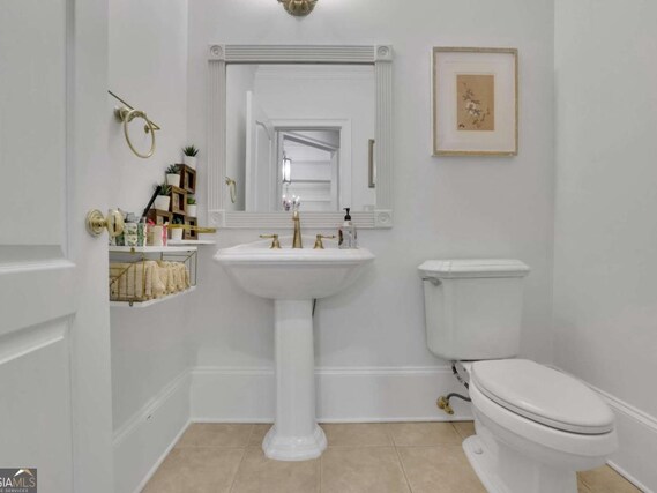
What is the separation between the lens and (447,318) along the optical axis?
1467 millimetres

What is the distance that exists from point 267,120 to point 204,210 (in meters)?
0.55

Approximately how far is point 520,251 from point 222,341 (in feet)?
5.15

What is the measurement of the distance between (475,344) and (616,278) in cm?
61

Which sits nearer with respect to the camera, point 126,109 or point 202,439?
point 126,109

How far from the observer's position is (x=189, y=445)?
4.81ft

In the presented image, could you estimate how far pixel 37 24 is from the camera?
54cm

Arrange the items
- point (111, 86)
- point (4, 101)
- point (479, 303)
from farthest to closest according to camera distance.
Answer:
point (479, 303)
point (111, 86)
point (4, 101)

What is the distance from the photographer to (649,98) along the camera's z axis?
1199 mm

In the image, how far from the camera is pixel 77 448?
63 cm

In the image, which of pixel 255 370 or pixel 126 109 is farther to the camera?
pixel 255 370

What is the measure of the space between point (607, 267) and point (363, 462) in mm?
1287

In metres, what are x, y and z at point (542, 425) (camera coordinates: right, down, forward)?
(0.58, 0.48, 0.89)

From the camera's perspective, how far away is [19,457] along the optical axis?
0.50 meters

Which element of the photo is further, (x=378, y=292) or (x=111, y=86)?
(x=378, y=292)

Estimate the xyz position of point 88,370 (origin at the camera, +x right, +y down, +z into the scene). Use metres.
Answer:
(-0.47, 0.24, 0.65)

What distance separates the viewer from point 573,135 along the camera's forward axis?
5.12 feet

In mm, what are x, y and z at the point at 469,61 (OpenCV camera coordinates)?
(709, -928, 1665)

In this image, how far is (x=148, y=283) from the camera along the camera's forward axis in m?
1.03

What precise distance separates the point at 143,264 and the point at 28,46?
25.1 inches

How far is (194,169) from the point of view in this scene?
1.64 metres

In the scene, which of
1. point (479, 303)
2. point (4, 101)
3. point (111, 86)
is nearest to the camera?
point (4, 101)

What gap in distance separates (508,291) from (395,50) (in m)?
1.28
